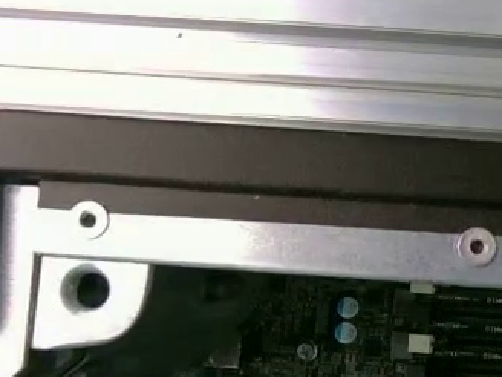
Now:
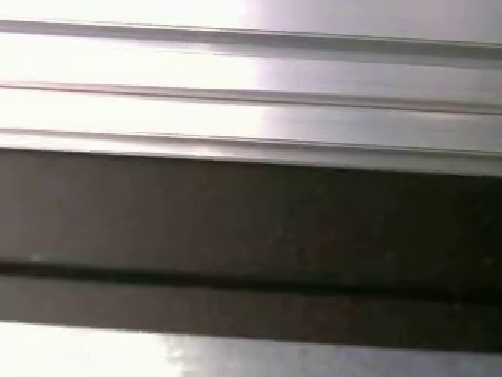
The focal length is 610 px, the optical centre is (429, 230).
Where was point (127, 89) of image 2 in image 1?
[353, 83]
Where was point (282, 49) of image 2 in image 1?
[489, 50]
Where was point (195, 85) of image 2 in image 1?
[412, 80]
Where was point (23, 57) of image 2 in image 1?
[261, 55]
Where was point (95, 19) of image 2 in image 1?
[325, 21]
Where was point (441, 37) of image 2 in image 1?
out of view
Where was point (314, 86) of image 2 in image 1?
out of view
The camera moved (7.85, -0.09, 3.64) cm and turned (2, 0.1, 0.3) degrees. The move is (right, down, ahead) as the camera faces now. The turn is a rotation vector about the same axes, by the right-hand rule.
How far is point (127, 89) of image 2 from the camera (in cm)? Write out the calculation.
In image 1: (353, 83)
Lens distortion: small
Corrected for the turn = (353, 83) rotated by (-2, -0.1, -0.3) degrees = (352, 106)
Shift in x = 352 - 127 = 225 px
Pixels from centre = 352 - 429 = -77 px
Depth = (focal length * move right - pixels from centre * move ahead) / shift = (610 * 7.85 - (-77) * 3.64) / 225 = (4788.5 - (-280.28)) / 225 = 5068.78 / 225 = 22.5 cm
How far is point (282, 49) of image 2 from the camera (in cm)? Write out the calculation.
In image 1: (489, 50)
Lens distortion: small
Corrected for the turn = (489, 50) rotated by (-2, -0.1, -0.3) degrees = (486, 73)
Shift in x = 486 - 282 = 204 px
Pixels from centre = 486 - 429 = 57 px
Depth = (focal length * move right - pixels from centre * move ahead) / shift = (610 * 7.85 - 57 * 3.64) / 204 = (4788.5 - 207.48) / 204 = 4581.02 / 204 = 22.5 cm
